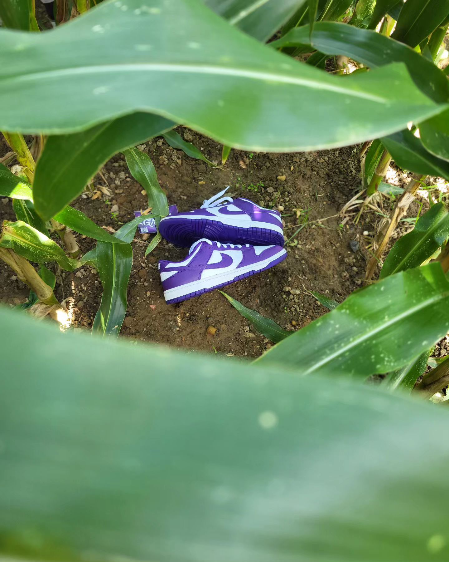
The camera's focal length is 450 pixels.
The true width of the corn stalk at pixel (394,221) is 2.4 centimeters.
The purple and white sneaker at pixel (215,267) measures 11.1 centimeters across.
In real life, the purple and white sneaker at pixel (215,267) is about 27.8 centimeters long.
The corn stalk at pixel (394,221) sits 89.7 centimeters from the camera.
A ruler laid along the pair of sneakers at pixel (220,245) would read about 29.6 centimeters.
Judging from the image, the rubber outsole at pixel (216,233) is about 28.8 centimeters long.
